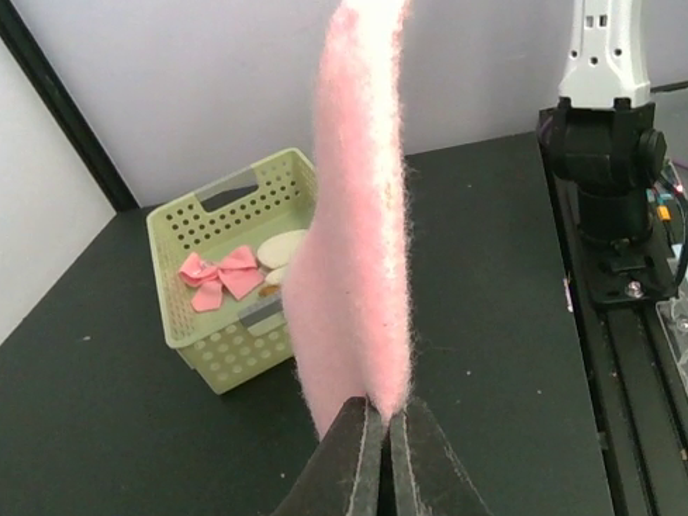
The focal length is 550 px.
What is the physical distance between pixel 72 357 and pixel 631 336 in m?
0.603

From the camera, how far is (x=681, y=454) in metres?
0.356

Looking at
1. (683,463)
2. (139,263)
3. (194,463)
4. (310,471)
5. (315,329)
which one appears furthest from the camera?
(139,263)

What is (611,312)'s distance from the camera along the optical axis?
18.09 inches

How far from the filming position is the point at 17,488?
20.98 inches

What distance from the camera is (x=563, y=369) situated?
436 millimetres

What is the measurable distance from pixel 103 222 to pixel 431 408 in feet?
2.473

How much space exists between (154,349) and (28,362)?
0.181m

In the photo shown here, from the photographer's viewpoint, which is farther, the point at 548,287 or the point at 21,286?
the point at 21,286

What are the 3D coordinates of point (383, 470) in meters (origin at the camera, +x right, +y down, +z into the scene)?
(0.006, 0.030, 0.078)

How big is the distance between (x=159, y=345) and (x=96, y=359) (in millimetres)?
81

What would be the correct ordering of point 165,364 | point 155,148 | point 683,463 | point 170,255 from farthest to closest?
point 155,148
point 170,255
point 165,364
point 683,463

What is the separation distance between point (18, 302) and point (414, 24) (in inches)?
26.93

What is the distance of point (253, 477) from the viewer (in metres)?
0.454

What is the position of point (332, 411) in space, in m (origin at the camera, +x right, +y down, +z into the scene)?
(-0.002, 0.030, 0.109)

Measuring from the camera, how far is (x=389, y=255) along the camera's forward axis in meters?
0.081

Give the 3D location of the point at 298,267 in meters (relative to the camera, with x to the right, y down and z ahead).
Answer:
(-0.009, 0.002, 0.117)

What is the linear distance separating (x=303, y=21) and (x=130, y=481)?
0.604m

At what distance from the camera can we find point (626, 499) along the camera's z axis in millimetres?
344

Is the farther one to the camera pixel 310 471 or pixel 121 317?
pixel 121 317

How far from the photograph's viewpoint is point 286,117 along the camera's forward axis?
86.3cm

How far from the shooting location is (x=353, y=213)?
0.272ft

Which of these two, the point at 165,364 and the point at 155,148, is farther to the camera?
the point at 155,148
